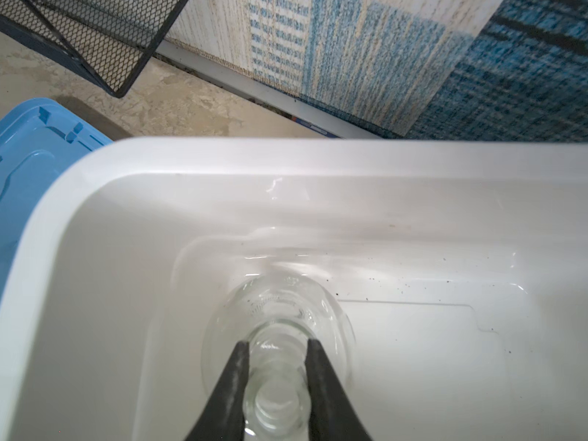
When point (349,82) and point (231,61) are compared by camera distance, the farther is point (231,61).
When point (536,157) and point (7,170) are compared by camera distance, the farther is point (7,170).
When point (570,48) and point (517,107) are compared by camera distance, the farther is point (517,107).
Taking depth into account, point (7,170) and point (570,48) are 50.2 cm apart.
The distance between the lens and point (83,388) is 7.8 cm.
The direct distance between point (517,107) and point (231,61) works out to 29.8 cm.
